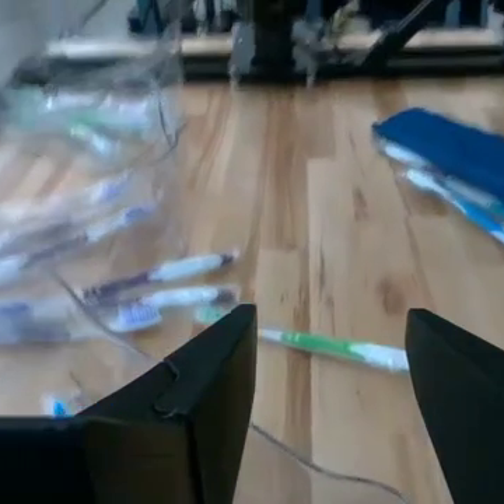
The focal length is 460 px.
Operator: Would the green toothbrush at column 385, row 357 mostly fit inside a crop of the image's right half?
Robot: Yes.
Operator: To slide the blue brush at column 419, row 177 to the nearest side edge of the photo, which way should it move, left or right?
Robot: Right.
